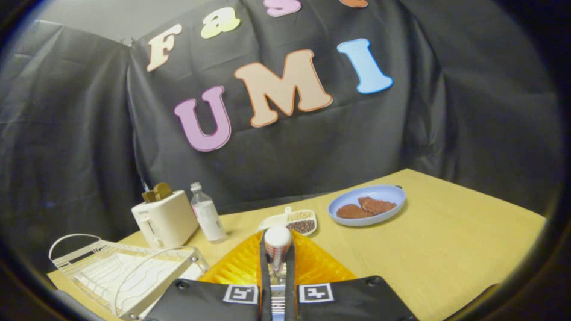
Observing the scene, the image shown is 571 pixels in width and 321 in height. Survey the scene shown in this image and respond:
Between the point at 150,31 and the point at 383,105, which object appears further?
the point at 150,31

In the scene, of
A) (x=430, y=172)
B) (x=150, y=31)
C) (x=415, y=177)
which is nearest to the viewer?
(x=415, y=177)

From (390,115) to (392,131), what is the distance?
0.078m

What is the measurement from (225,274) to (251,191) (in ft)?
2.774

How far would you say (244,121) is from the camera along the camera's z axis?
0.855m

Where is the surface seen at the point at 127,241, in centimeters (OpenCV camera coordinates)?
(-60.1, 36.6, 50.9)

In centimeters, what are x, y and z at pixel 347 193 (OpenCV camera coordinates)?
(18.3, 11.4, 56.0)

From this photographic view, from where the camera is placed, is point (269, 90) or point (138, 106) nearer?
point (269, 90)

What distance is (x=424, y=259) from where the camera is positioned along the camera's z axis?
218 millimetres

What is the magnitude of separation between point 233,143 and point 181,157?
30.6 centimetres

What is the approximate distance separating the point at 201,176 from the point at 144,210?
49.9 centimetres

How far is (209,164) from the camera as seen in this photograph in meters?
0.912

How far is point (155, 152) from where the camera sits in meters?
0.920

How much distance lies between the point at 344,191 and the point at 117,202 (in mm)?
1049

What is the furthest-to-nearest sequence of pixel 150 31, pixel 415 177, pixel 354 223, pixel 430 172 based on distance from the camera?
pixel 150 31 → pixel 430 172 → pixel 415 177 → pixel 354 223

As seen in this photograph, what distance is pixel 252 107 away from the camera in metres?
0.837

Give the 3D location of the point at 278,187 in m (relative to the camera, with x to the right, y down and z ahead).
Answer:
(-0.032, 0.140, 0.882)

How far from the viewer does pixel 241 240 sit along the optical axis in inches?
18.62

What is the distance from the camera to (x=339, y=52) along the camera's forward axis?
2.405 feet

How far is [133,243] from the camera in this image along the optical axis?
0.490 m

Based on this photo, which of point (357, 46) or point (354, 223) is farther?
point (357, 46)

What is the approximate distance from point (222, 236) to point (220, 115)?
62.8 cm

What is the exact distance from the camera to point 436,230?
27.2cm
